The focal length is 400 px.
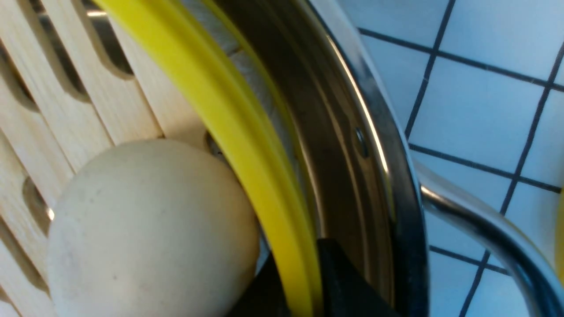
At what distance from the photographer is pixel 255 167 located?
7.2 cm

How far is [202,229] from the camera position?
0.088m

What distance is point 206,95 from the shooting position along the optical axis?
6.9cm

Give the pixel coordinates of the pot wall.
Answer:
(353, 145)

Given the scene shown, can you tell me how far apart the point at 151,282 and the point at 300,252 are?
3.3cm

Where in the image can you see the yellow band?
[302, 286]

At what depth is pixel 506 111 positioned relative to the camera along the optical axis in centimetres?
16.3

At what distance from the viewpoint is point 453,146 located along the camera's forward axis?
0.548 feet

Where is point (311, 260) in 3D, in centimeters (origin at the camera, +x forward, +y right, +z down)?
(8.2, 0.4, 2.0)

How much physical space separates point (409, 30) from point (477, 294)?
0.116 m

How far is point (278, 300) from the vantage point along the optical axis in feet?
0.269

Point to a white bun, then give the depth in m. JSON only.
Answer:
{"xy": [146, 229], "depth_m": 0.086}

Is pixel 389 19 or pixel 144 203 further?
pixel 389 19

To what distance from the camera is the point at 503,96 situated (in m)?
0.162

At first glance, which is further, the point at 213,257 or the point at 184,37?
the point at 213,257

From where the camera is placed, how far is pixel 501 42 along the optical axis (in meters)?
0.160

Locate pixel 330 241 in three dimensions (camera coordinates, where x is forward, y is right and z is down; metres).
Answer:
(0.113, 0.011, 0.022)

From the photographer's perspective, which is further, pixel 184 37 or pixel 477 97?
pixel 477 97

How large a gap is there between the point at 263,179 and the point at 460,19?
13.0 centimetres
